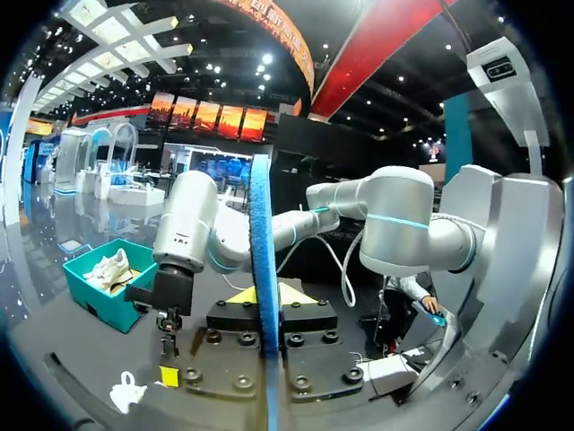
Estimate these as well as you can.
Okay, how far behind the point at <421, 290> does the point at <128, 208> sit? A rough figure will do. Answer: About 2.6m
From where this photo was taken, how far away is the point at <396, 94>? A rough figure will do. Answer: About 3.8m
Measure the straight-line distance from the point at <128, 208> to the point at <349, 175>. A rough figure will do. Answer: About 4.8m
